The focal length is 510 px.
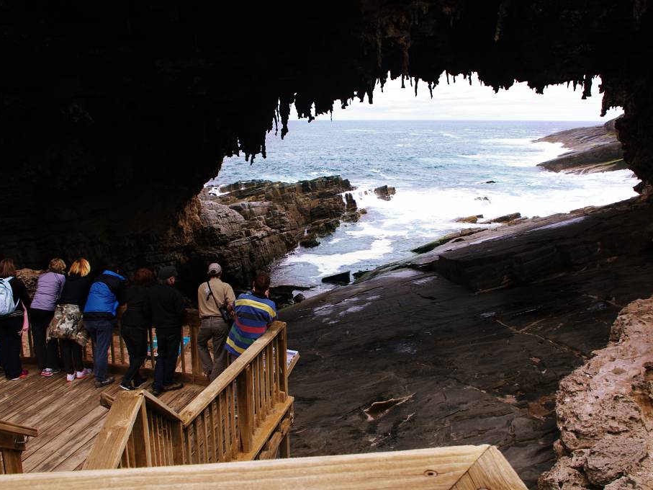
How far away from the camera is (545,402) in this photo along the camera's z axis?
6.25 m

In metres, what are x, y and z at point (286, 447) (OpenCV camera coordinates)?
(-0.46, 2.35, 5.88)

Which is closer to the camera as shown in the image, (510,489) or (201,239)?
(510,489)

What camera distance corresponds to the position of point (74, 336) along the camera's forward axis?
252 inches

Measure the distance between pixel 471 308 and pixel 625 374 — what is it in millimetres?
5294

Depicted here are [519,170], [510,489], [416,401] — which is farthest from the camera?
[519,170]

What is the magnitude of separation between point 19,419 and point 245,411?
302 centimetres

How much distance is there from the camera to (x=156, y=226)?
59.2ft

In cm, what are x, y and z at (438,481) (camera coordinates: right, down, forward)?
(27, 58, 123)

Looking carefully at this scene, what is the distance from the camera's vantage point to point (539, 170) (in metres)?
54.7

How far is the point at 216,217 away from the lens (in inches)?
809

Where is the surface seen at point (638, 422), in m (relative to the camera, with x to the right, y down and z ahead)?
(2.78, 1.58, 4.43)

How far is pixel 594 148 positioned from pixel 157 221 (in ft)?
161

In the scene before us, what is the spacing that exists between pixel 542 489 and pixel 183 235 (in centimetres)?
1676

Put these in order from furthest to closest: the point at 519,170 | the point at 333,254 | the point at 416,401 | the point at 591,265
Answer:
the point at 519,170 > the point at 333,254 > the point at 591,265 > the point at 416,401

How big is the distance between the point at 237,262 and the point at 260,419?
15262 mm

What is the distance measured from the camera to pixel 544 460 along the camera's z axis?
499cm

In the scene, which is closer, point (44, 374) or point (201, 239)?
point (44, 374)

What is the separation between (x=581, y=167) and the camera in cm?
4971

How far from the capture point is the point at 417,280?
43.4ft

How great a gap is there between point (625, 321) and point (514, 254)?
5290 mm

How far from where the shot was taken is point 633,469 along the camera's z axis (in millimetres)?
3925

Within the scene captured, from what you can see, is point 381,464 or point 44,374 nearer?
point 381,464
